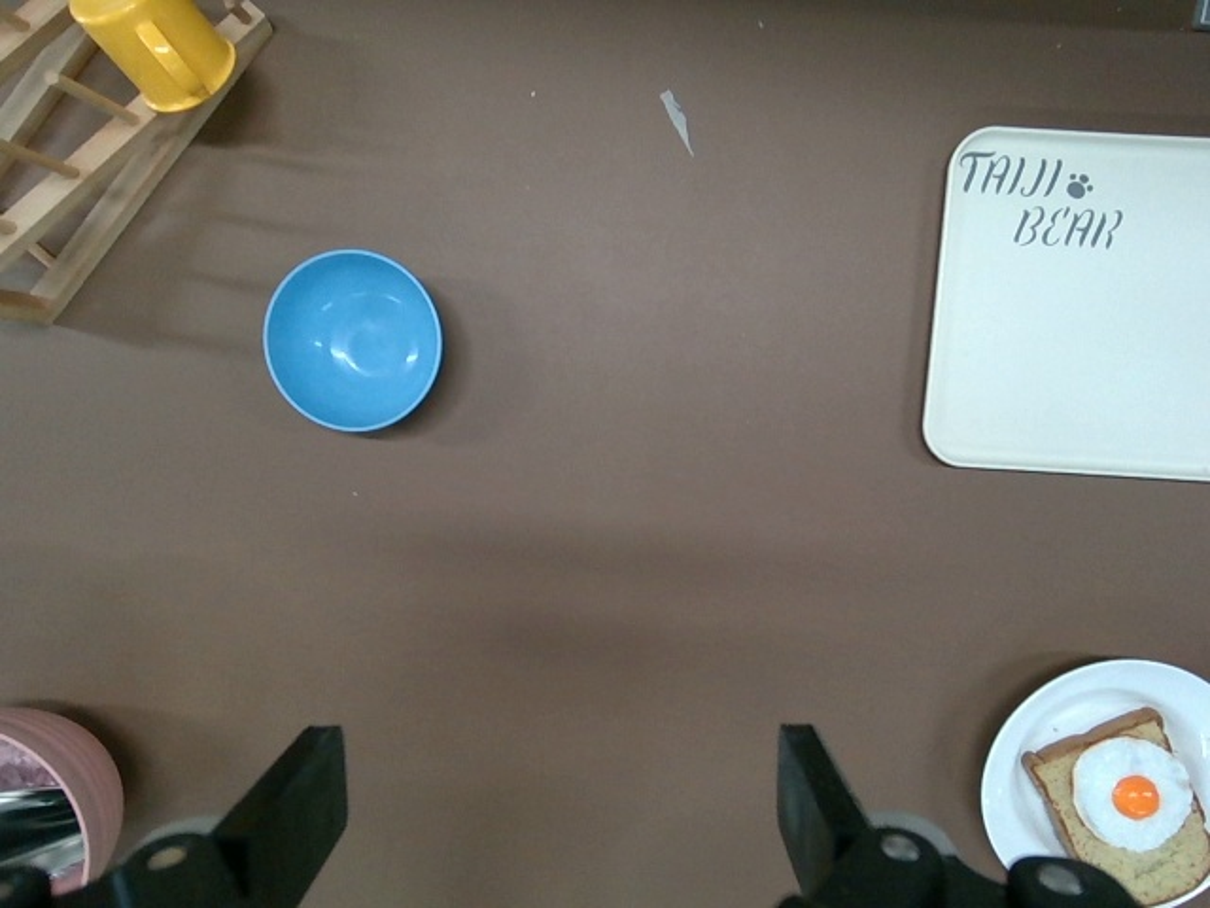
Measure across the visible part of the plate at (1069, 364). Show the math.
Physical size ≈ 26.5 cm
Edges: (1065, 471), (1082, 133)
Apparent size = √((1082 − 1065)² + (471 − 133)²) = 338 px
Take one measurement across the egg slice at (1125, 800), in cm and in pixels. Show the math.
Physical size ≈ 8.7 cm
Edges: (1105, 841), (1154, 744)
Apparent size = √((1154 − 1105)² + (841 − 744)²) = 109 px
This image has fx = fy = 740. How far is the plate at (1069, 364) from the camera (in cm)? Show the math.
Depth = focal length × physical size ÷ apparent size = 740 × 26.5 ÷ 338 = 58.0 cm
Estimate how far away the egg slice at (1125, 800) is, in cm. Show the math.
Depth = focal length × physical size ÷ apparent size = 740 × 8.7 ÷ 109 = 59.1 cm
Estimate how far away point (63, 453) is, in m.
0.610
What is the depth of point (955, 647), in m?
0.610
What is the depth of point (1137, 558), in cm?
60.0
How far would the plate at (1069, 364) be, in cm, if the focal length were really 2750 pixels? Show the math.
Depth = focal length × physical size ÷ apparent size = 2750 × 26.5 ÷ 338 = 215.6 cm
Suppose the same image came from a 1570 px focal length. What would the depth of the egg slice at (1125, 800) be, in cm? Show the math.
Depth = focal length × physical size ÷ apparent size = 1570 × 8.7 ÷ 109 = 125.3 cm
